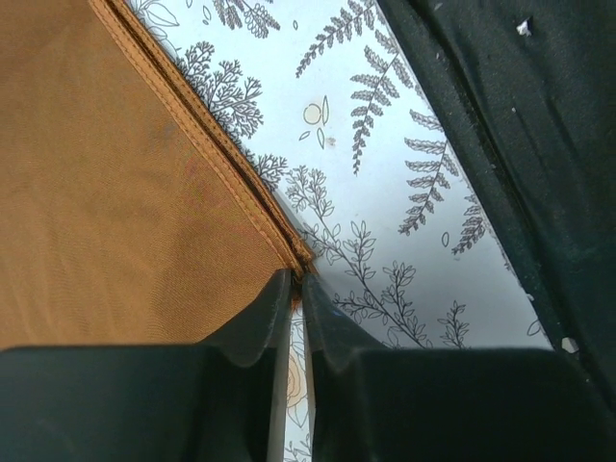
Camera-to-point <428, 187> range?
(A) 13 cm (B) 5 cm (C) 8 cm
(A) 13 cm
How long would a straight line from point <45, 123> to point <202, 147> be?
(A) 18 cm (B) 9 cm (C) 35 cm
(B) 9 cm
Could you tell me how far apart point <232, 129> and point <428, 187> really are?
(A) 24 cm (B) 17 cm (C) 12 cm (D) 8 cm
(D) 8 cm
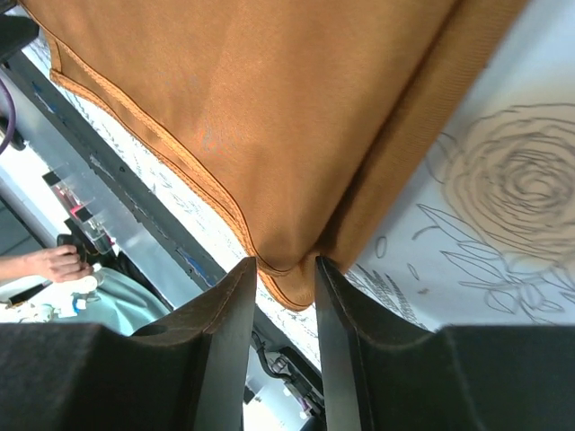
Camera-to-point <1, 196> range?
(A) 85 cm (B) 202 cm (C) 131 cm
(B) 202 cm
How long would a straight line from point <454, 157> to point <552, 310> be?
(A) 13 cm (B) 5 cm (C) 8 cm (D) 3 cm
(B) 5 cm
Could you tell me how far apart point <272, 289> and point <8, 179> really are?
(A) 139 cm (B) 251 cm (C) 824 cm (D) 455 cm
(B) 251 cm
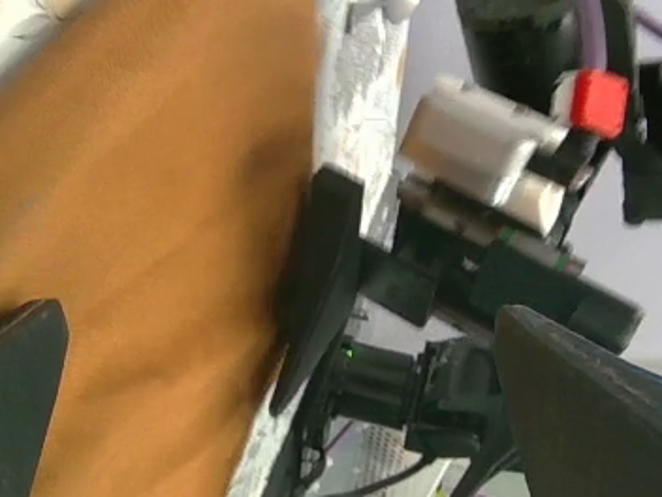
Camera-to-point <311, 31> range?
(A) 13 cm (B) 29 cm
(B) 29 cm
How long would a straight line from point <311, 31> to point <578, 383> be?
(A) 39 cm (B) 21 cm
(B) 21 cm
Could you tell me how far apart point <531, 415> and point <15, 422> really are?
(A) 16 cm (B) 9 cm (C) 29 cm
(B) 9 cm
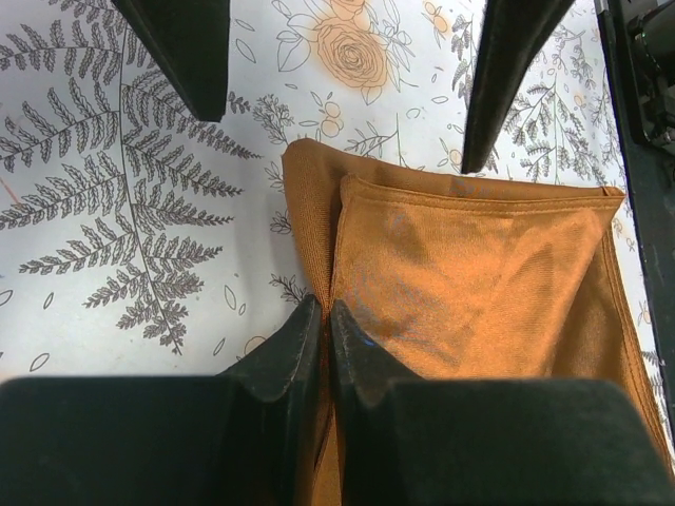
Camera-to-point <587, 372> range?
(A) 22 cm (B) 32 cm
(A) 22 cm
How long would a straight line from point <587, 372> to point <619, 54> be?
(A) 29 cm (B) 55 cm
(A) 29 cm
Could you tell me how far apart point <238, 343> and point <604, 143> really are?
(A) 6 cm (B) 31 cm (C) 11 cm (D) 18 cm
(B) 31 cm
